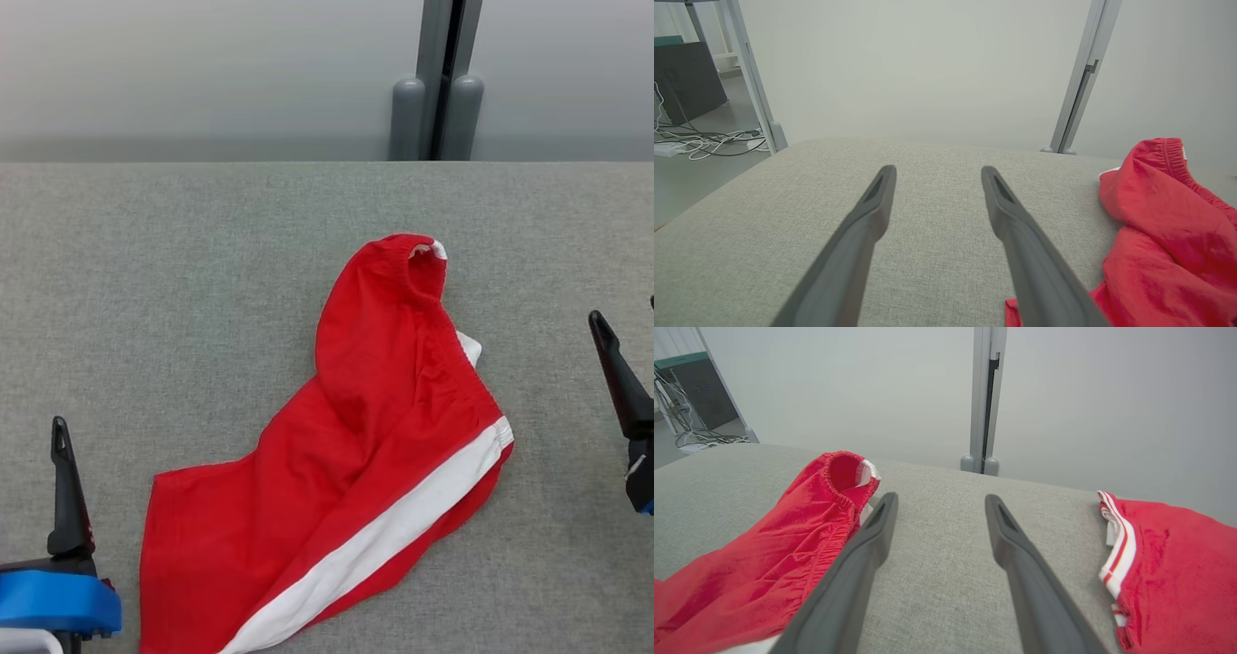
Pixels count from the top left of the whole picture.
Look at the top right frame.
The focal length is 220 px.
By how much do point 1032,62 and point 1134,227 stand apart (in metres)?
0.51

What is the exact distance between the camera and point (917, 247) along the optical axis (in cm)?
21.5

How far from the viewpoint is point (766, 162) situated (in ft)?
1.24

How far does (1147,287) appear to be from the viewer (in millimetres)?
155

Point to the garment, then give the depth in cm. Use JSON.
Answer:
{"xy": [1164, 237], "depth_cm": 18.0}

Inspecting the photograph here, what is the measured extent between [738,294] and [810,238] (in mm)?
67

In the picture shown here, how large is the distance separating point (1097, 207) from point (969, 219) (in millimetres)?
161

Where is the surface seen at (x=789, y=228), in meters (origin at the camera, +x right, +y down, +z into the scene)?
(-0.166, 0.075, 0.233)

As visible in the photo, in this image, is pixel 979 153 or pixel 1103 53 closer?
pixel 979 153

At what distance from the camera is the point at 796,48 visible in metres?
0.66

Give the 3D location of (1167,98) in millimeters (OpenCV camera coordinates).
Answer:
(607, -163, 583)

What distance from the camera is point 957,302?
0.17m

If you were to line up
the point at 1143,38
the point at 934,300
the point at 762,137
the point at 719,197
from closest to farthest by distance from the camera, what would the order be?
the point at 934,300 → the point at 719,197 → the point at 1143,38 → the point at 762,137

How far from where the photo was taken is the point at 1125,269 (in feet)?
0.55

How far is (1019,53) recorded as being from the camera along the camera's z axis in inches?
22.94

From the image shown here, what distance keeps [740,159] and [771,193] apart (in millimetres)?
1052

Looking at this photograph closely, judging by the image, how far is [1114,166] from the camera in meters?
0.37

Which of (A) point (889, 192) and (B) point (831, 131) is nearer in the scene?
(A) point (889, 192)
